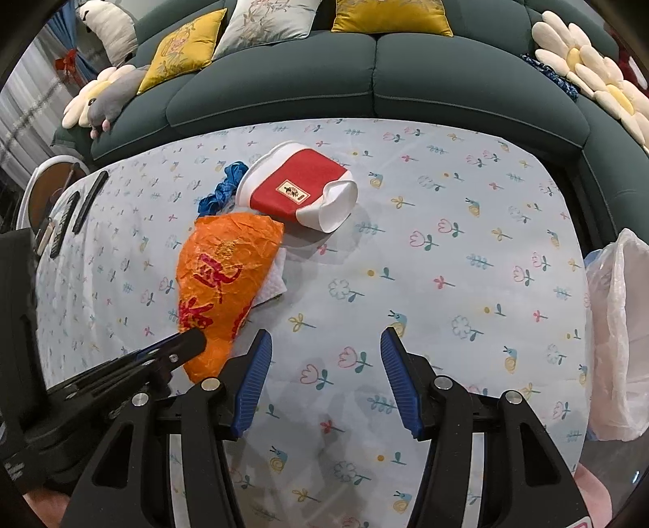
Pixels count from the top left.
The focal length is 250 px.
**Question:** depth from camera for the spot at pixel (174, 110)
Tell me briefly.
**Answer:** Approximately 624 mm.

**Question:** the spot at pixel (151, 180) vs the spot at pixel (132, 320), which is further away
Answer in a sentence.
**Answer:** The spot at pixel (151, 180) is the more distant one.

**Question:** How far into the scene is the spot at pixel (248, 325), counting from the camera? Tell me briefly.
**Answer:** 193 mm.

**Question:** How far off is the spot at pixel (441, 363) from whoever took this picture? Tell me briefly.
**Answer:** Estimated at 159 mm.

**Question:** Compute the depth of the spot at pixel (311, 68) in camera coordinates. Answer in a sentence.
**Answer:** Its depth is about 510 mm.

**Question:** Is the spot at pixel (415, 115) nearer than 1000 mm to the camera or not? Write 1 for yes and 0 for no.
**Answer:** 1

